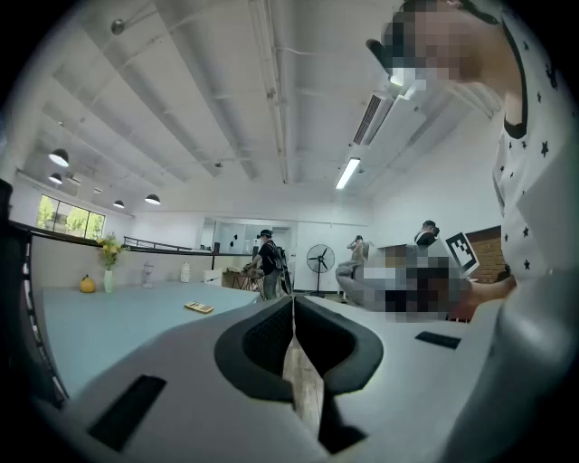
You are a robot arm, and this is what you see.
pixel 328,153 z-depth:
116.9 in
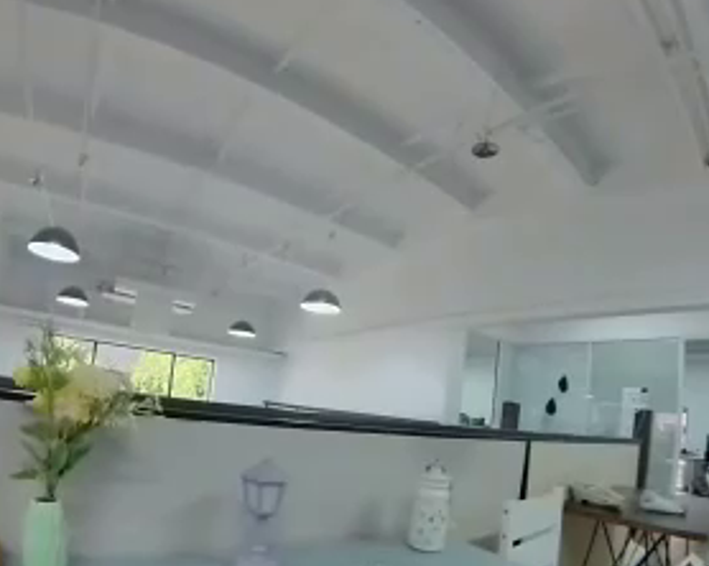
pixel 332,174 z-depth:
178.3 in
